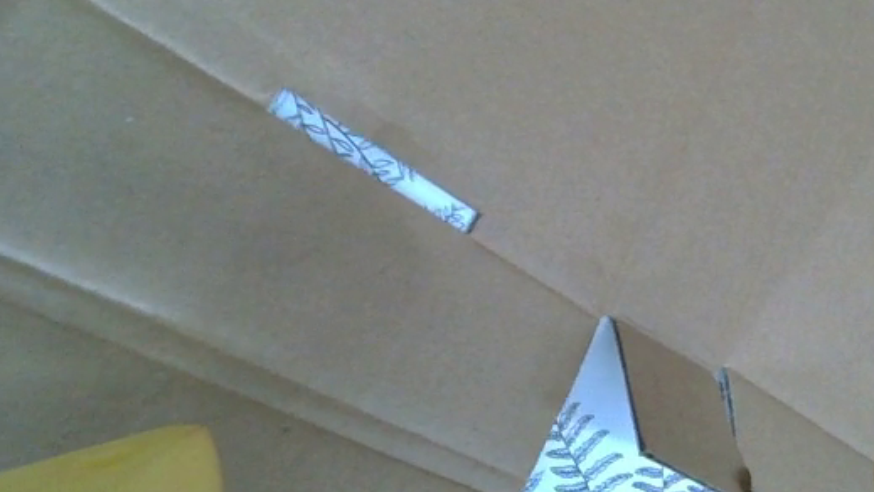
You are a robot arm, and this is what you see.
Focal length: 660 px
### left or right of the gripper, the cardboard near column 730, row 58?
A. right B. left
A.

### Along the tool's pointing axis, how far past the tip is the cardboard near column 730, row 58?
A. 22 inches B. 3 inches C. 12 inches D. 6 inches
D.

